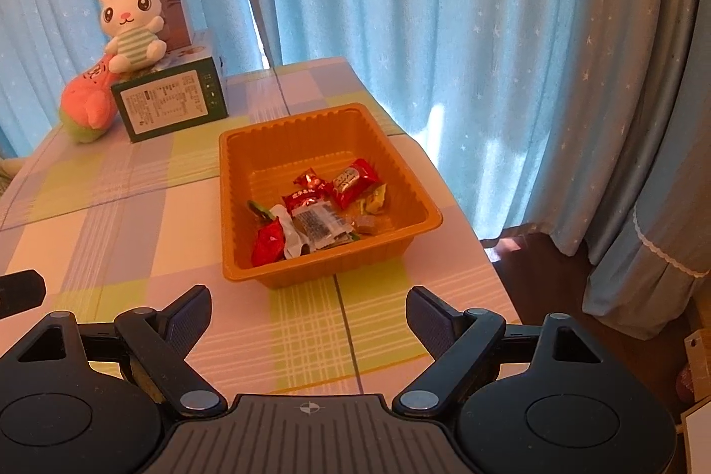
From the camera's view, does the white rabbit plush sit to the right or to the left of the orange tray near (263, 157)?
Left.
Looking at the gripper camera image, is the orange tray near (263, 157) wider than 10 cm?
Yes.
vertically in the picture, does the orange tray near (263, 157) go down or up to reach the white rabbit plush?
Up.
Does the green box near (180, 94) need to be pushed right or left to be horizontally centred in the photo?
Right.
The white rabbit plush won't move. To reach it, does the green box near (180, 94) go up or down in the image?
Up.
